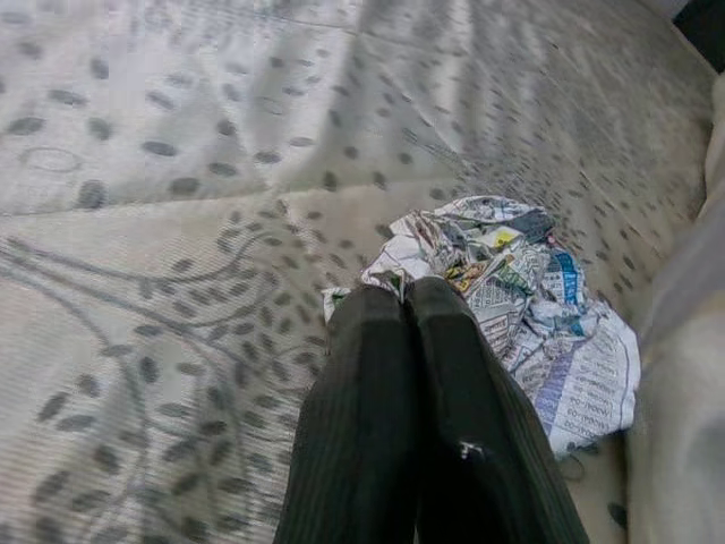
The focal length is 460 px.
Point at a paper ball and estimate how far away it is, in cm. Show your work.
Position in the image: (512, 297)
Opposite edges: (416, 212), (633, 406)
Span in pixels = √((633 - 416)² + (406 - 212)²) = 291 px
Actual span ≈ 8.1 cm
Depth = focal length × actual span / span in pixels = 460 × 8.1 / 291 = 12.8 cm
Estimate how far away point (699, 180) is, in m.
0.34
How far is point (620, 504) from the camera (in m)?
0.12
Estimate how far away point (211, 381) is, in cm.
9.2
